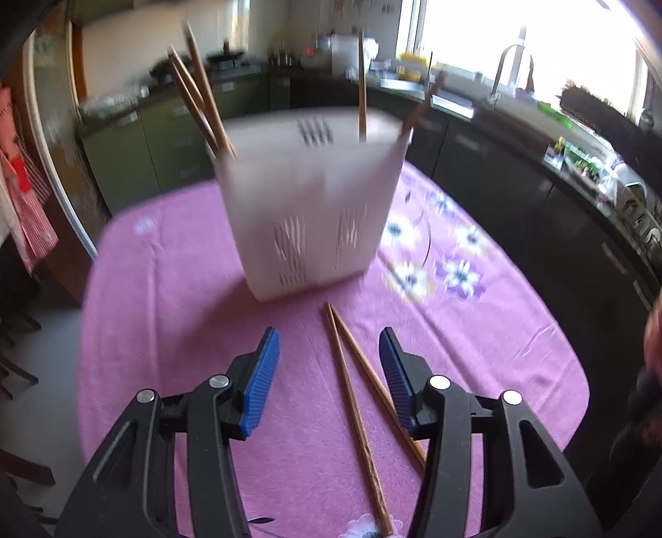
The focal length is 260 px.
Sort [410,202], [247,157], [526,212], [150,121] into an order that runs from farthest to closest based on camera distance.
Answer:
[150,121]
[526,212]
[410,202]
[247,157]

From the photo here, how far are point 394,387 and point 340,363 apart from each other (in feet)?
0.458

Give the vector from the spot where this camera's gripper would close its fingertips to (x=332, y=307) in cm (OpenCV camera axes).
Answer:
(0.4, 0.1, 12.4)

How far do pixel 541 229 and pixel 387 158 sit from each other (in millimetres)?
754

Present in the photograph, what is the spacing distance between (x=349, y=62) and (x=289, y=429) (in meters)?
1.448

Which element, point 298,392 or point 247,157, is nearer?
point 247,157

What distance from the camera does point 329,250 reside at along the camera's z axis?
0.759 feet

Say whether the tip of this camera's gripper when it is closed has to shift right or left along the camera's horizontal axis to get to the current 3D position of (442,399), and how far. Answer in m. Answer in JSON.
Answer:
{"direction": "right", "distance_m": 0.036}

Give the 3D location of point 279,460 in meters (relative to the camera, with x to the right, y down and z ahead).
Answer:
(-0.039, 0.150, 0.158)

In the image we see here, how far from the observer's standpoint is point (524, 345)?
0.230m

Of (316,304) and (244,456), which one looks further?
(316,304)

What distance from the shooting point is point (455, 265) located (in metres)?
0.307

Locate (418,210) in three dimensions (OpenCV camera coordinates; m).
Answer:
(0.143, -0.098, 0.379)

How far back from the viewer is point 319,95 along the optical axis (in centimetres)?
109.2

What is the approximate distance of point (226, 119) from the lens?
1382mm

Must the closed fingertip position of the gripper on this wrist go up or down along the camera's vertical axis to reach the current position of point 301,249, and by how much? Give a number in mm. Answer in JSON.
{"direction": "up", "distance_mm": 54}

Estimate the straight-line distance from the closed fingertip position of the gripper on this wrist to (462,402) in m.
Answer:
0.080

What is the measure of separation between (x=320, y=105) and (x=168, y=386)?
136.1 cm

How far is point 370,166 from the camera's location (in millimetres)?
174

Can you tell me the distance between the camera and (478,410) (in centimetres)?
6.3

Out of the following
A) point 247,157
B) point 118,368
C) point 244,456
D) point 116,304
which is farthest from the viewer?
point 116,304

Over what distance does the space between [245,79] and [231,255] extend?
5.292ft

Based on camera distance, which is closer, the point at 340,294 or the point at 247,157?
the point at 247,157

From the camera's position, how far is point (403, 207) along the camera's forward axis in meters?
0.380

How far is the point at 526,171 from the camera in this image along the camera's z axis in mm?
548

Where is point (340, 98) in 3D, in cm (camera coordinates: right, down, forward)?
(5.5, -81.5, 100.2)

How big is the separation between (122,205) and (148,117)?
24.17 inches
